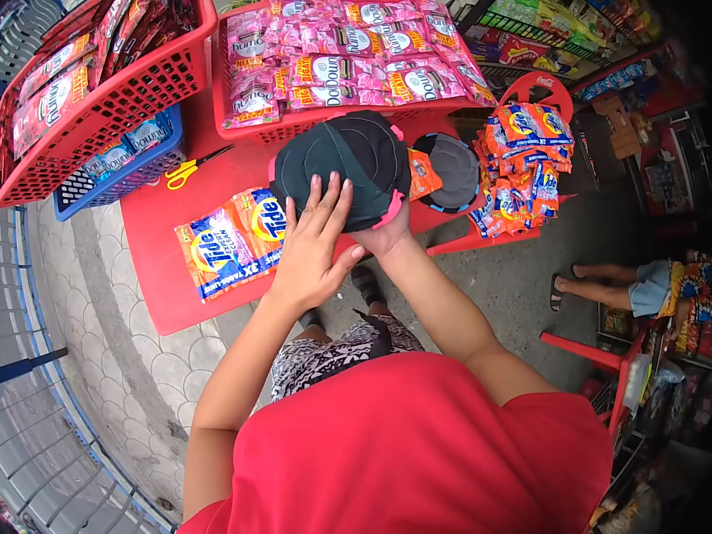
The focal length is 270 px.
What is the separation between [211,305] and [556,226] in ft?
6.273

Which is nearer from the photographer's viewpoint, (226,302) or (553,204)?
(226,302)

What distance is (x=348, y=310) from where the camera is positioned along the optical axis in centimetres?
122.9

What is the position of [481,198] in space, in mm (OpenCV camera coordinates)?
(278, -149, 544)

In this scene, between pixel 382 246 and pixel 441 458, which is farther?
pixel 382 246

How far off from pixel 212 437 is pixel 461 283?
128.8 cm

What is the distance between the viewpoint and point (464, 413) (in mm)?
151

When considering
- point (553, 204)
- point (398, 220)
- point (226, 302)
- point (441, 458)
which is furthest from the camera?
point (553, 204)

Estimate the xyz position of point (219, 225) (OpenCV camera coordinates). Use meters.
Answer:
(-0.240, -0.074, 0.436)

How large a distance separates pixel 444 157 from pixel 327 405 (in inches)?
20.17

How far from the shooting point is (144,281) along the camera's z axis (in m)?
0.417

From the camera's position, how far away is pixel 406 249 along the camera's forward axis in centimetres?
31.2

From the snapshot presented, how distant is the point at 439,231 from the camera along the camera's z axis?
1.304 meters

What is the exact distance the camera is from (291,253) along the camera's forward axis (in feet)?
0.914

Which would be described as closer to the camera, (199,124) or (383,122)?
(383,122)

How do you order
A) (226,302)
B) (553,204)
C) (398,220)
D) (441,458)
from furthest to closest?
(553,204)
(226,302)
(398,220)
(441,458)

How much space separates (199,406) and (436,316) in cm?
30.1

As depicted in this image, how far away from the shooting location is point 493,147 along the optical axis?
692mm

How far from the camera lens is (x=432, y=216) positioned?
0.529 m

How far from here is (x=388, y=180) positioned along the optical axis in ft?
0.940

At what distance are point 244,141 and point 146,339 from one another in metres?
1.183

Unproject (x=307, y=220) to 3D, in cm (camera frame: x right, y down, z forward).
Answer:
(-5.2, -5.0, 28.8)

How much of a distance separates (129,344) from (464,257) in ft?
5.939
